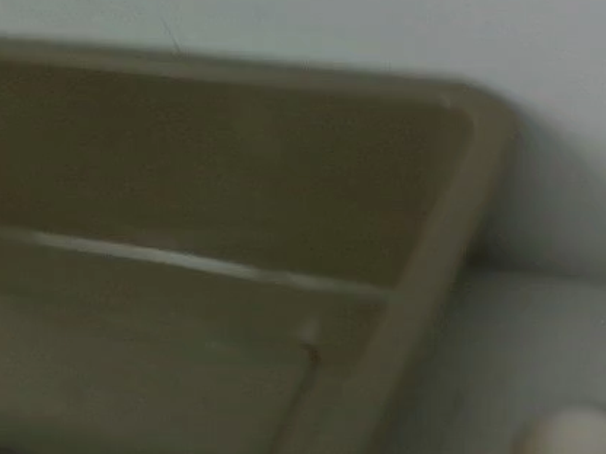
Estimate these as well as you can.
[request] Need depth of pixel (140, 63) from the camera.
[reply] Roughly 49.7 cm.
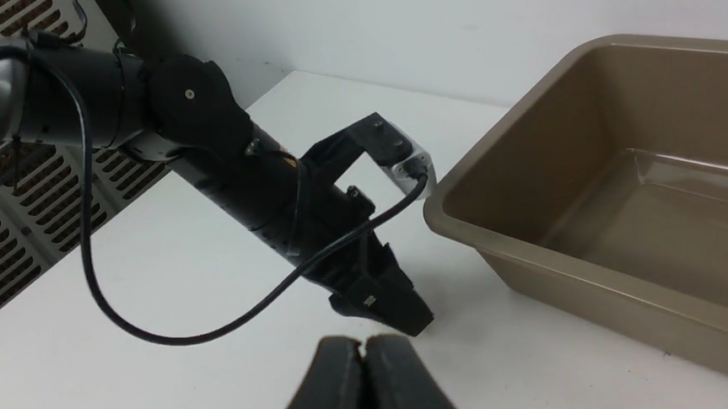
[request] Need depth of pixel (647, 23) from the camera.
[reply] Roughly 57.1 cm.
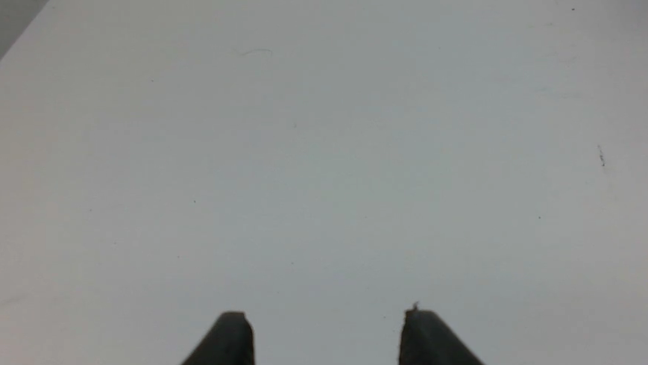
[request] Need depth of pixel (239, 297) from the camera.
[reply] Roughly 29.8 cm.
